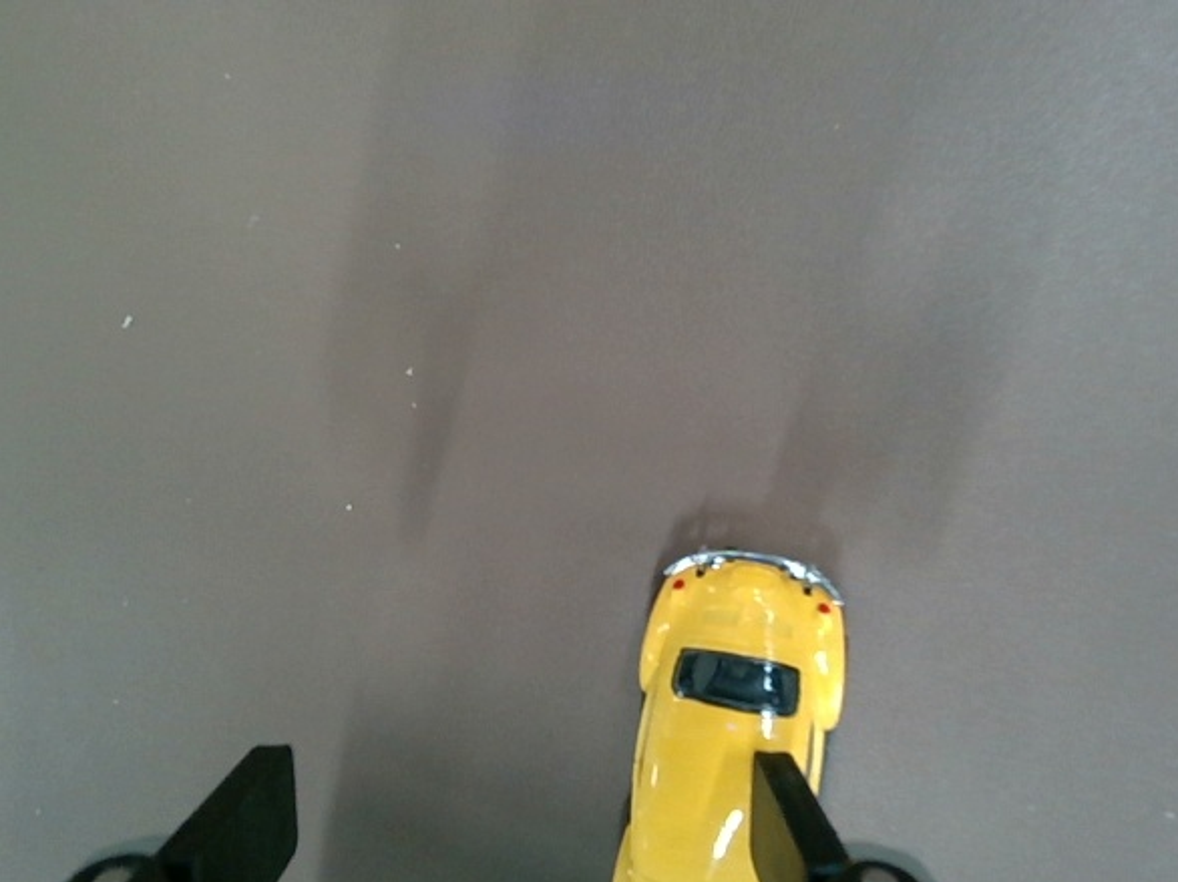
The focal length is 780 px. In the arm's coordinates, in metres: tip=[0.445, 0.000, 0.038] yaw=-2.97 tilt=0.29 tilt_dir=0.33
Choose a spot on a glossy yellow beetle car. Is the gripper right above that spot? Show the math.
Glossy yellow beetle car: at (738, 772)
Where the gripper would land: (585, 685)
Gap right in the picture ≈ 0.043 m
Gap up in the picture ≈ 0.000 m
Picture right, in the arm's axes = (cos(yaw), sin(yaw)) = (cos(-2.97), sin(-2.97)) = (-0.985, -0.171)
Picture up, in the arm's axes = (-sin(yaw), cos(yaw)) = (0.171, -0.985)
Move = gap right × picture right + gap up × picture up = 0.043 × (-0.985, -0.171) + 0.000 × (0.171, -0.985) = (-0.042, -0.007) m
Goal = tip + move = (0.445, 0.000) + (-0.042, -0.007) = (0.403, -0.007) m
Distance to move = √((-0.042)² + (-0.007)²) = 0.043 m
Lined up (within 0.02 m)? 0.043 ≥ 0.02, so no
